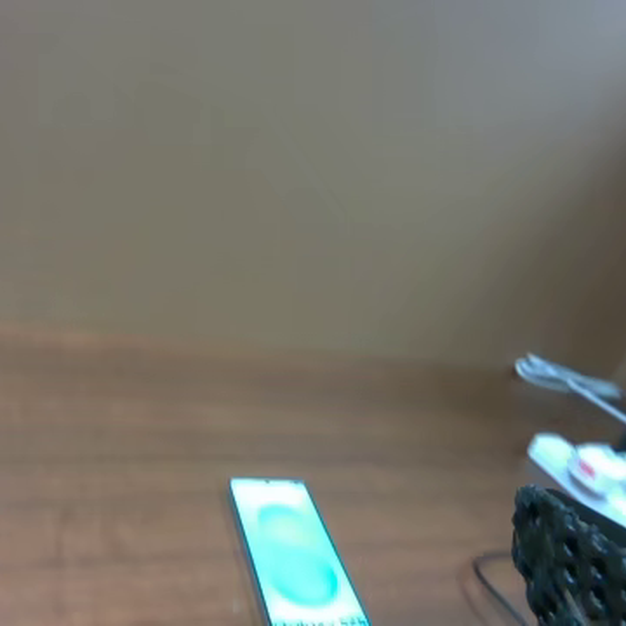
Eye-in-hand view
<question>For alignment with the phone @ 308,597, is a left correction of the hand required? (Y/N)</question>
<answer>N</answer>
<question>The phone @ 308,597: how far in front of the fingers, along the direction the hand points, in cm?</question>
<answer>18.0 cm</answer>
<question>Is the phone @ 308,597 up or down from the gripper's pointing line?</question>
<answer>down</answer>
